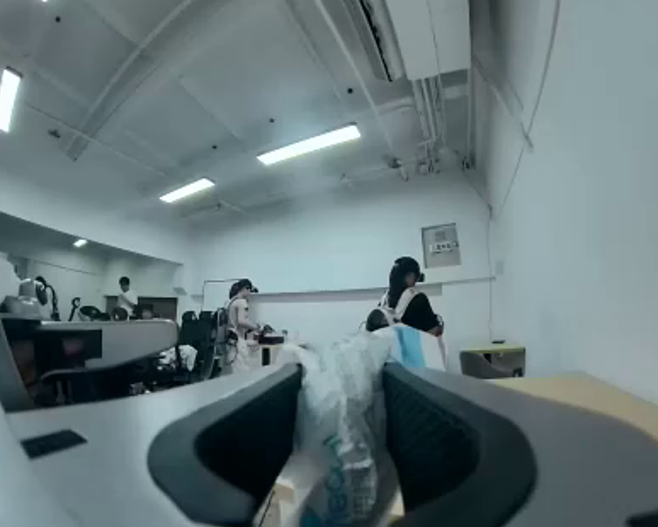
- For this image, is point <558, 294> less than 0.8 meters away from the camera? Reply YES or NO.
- NO
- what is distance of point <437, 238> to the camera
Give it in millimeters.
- 3257 millimeters
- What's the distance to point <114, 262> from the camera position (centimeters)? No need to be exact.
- 704 centimeters
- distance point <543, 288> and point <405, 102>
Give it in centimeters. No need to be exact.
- 220 centimeters
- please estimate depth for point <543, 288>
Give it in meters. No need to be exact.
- 1.51 meters
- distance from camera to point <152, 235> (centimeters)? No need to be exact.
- 474 centimeters
